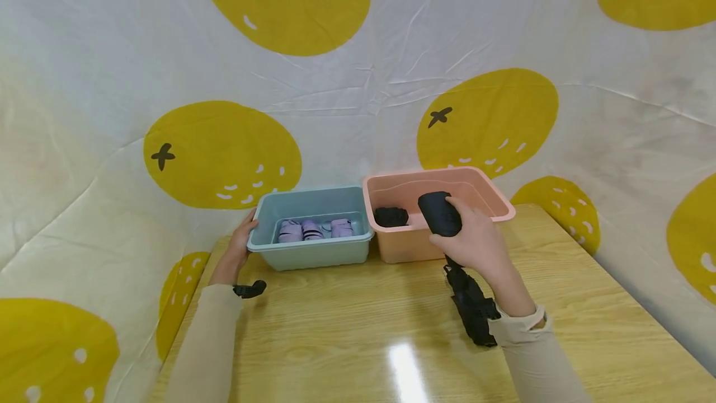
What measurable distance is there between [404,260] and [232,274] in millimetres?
401

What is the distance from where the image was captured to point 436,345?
20.67 inches

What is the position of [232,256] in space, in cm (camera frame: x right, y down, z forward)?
(-26.3, 12.9, 53.7)

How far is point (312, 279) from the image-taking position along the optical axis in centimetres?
65.3

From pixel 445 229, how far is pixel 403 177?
32.1 centimetres

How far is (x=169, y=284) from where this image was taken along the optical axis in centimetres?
55.6

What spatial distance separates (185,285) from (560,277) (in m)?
0.89

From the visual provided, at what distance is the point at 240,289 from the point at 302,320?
0.525 feet

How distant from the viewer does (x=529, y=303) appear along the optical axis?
343mm

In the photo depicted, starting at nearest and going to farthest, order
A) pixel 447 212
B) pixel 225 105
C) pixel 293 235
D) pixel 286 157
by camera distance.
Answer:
pixel 447 212
pixel 225 105
pixel 286 157
pixel 293 235

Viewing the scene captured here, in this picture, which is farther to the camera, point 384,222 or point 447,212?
point 384,222

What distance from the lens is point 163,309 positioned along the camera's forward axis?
1.714 ft

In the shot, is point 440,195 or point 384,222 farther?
point 384,222

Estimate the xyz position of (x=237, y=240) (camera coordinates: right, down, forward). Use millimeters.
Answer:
(-262, 96, 559)

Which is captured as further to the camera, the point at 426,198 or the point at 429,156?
the point at 429,156

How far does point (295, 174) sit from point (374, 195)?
228mm

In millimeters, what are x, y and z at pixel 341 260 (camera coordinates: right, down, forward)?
(-43, 166, 649)

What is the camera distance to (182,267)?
0.61 m

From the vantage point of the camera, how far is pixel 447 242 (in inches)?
15.35

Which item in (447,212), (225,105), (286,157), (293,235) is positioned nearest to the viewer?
(447,212)

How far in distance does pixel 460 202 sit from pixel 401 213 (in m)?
0.31

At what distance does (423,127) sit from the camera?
2.052 ft

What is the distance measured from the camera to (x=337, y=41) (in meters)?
0.47
